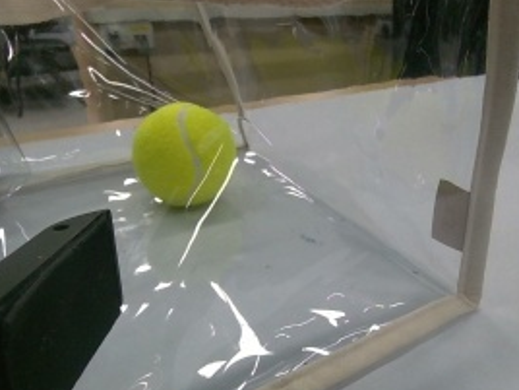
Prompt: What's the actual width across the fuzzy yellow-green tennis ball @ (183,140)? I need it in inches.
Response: Roughly 2.6 inches.

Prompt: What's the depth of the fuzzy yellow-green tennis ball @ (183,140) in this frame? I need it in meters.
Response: Roughly 0.263 meters.

